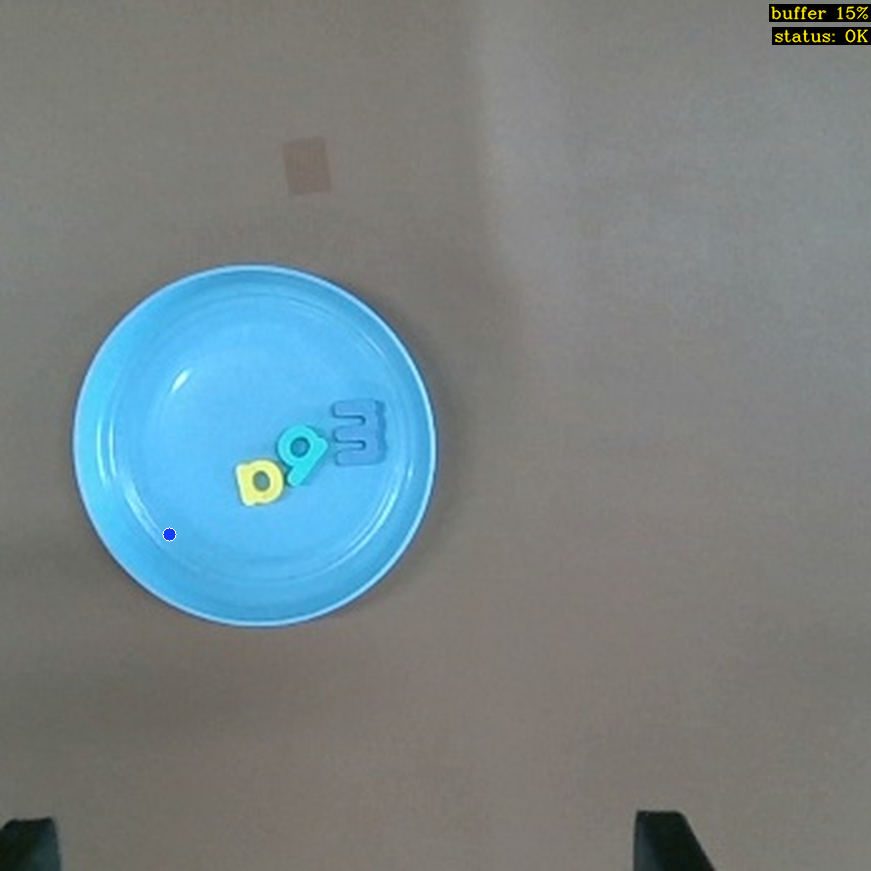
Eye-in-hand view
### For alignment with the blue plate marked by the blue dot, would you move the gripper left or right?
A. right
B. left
B

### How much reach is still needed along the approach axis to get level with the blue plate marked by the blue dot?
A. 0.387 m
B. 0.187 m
A

